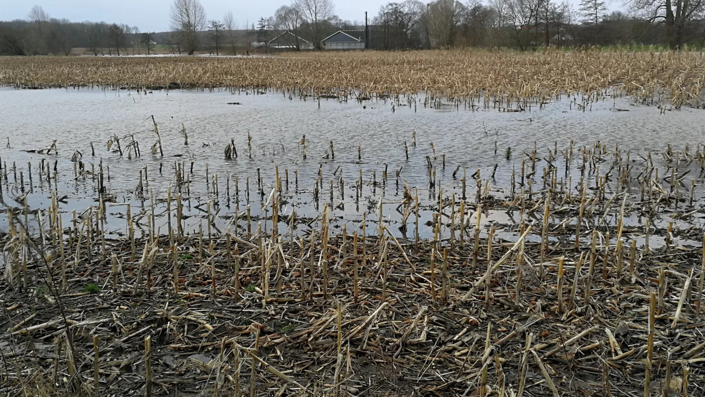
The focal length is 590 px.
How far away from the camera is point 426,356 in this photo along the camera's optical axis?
3870 millimetres

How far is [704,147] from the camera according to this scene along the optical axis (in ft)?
33.3

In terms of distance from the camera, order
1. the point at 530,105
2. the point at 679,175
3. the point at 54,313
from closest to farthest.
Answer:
the point at 54,313 → the point at 679,175 → the point at 530,105

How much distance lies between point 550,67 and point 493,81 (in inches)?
242

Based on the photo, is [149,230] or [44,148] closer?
[149,230]

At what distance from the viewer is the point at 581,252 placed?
5.56 m

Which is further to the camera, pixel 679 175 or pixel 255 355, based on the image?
pixel 679 175

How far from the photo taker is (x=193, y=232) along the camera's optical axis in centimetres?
684

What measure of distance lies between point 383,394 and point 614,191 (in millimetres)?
6165

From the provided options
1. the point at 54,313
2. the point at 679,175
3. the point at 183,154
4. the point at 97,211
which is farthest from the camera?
the point at 183,154

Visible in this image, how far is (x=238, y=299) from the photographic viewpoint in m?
4.74

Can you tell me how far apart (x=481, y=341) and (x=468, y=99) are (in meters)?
16.0

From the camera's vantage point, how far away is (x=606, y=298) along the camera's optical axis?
4.69 metres

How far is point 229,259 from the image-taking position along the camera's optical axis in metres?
5.54

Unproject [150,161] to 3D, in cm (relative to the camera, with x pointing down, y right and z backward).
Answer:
(-68, -372, -1080)

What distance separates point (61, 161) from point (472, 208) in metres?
7.68

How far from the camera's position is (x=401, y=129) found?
14.1 meters

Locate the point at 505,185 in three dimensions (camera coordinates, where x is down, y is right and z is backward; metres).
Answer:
(-0.19, 2.30, -8.90)

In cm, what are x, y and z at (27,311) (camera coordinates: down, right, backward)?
(86, -248, -450)

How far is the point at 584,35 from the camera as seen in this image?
49.6 m

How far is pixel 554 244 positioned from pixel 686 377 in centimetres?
301

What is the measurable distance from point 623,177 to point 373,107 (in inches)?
408

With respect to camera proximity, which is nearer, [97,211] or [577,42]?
[97,211]
